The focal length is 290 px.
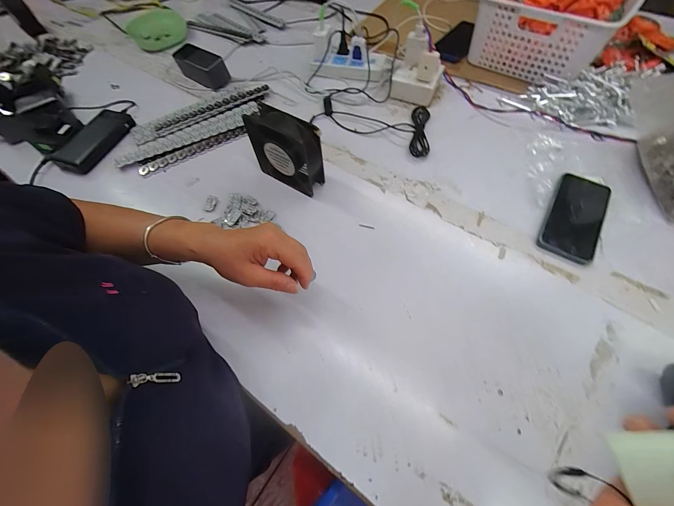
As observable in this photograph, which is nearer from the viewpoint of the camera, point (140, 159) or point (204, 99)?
point (140, 159)

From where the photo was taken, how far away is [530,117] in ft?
1.837

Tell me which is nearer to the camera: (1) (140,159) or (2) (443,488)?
(2) (443,488)

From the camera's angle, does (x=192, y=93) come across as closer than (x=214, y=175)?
No

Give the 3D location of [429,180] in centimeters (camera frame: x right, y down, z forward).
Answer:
(16.2, -12.6, 50.1)

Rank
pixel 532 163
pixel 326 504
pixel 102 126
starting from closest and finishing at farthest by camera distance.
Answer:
pixel 326 504, pixel 532 163, pixel 102 126

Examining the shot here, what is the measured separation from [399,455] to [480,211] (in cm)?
36.6

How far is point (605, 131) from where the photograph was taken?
55.4 cm

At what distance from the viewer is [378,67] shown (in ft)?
2.103

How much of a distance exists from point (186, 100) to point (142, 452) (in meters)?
0.673

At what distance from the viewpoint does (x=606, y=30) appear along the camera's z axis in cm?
51.4

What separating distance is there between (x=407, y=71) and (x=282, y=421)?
663mm

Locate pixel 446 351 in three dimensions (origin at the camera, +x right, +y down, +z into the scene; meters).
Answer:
(0.138, 0.124, 0.361)

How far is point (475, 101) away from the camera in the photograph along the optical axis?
60.7 cm

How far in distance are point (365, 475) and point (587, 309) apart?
1.179 ft

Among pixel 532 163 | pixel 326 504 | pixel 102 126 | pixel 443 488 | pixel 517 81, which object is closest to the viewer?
pixel 443 488

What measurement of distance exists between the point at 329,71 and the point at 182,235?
0.536m

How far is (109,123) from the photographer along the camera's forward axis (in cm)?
57.6

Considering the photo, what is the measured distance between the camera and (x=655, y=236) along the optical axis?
442 mm

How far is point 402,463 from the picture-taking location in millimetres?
312

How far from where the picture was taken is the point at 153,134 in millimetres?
568

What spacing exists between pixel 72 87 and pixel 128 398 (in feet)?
2.712

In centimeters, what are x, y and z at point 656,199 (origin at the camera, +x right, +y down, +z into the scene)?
(51.7, -8.7, 46.3)
